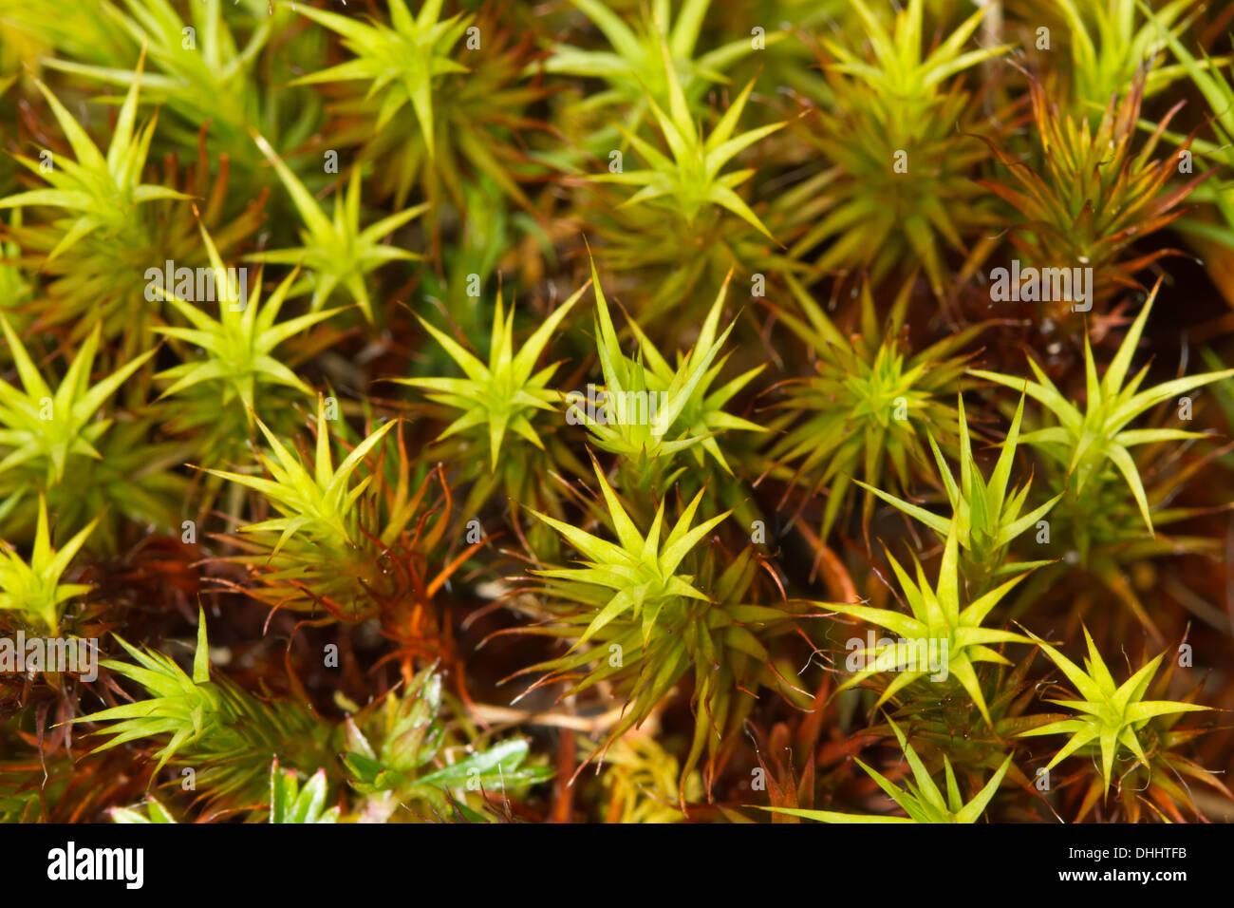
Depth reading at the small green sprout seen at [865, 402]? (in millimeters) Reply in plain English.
The camera is separated from the small green sprout seen at [865, 402] by 84 millimetres.
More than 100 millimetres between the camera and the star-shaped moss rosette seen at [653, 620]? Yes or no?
no
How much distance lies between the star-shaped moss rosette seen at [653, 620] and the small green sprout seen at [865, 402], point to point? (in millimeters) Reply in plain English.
The Euclidean distance from the star-shaped moss rosette seen at [653, 620] to the small green sprout seen at [865, 402] measures 19 millimetres.
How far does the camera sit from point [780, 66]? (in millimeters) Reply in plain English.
The camera sees point [780, 66] at a depth of 95 millimetres.
